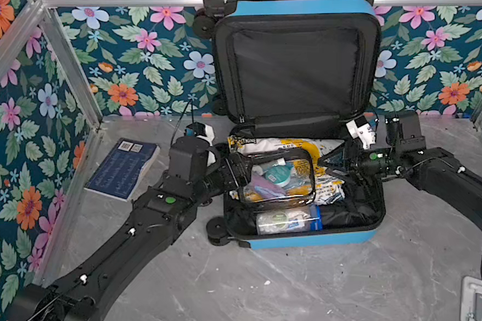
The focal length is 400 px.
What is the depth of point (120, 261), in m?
0.503
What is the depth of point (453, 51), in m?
1.086
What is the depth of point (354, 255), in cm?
94.8
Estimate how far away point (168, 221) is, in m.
0.585
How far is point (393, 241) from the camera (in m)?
0.973
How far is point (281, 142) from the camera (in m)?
1.033
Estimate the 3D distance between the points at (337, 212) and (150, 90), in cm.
64.2
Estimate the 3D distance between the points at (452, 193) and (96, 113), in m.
1.026
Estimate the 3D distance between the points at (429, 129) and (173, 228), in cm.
88.4
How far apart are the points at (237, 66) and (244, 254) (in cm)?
44.2
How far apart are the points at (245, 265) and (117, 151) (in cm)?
50.1
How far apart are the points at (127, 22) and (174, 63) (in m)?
0.156
